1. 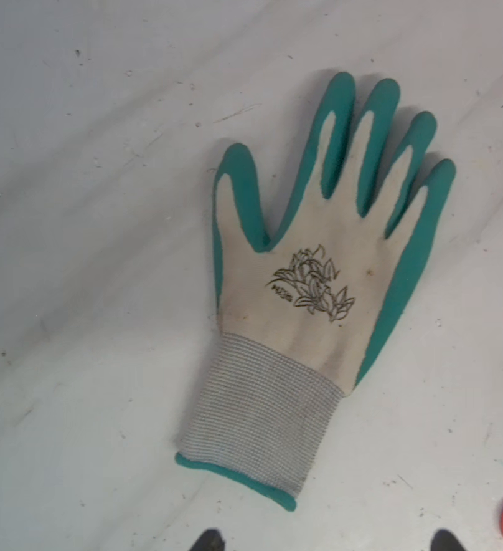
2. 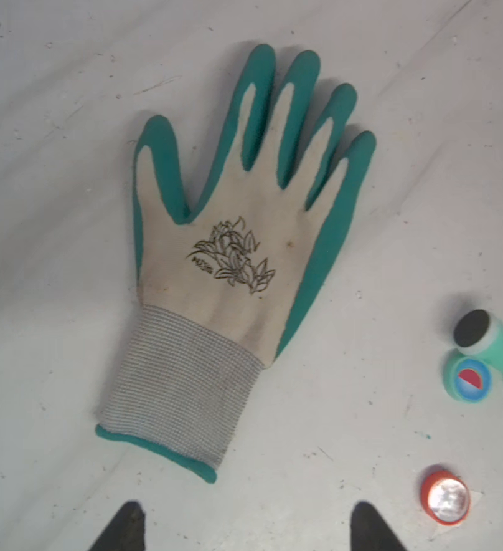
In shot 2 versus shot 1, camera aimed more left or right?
Right.
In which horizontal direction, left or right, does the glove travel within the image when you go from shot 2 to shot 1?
Right.
